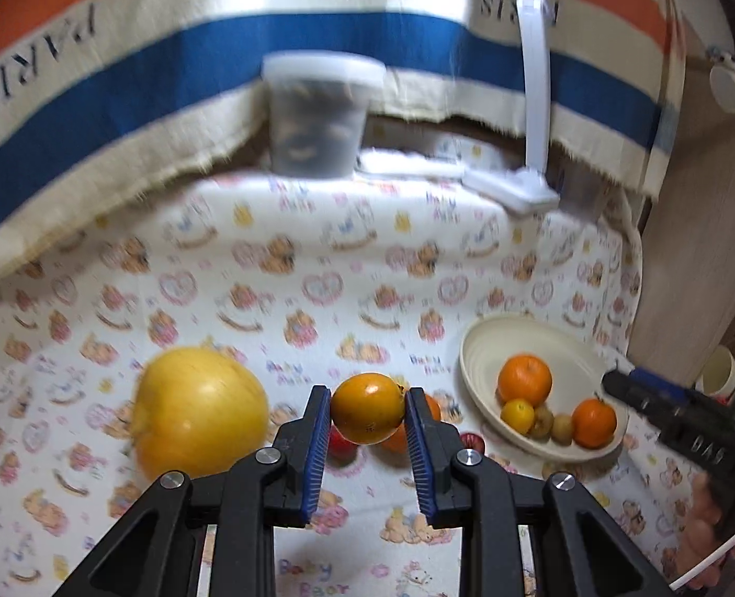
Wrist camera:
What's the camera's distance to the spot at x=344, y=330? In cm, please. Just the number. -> 30.1
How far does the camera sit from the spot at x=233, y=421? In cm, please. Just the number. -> 13.9
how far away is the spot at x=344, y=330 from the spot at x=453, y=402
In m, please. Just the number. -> 0.120
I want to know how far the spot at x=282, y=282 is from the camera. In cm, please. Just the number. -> 27.3
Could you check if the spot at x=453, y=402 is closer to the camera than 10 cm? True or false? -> false
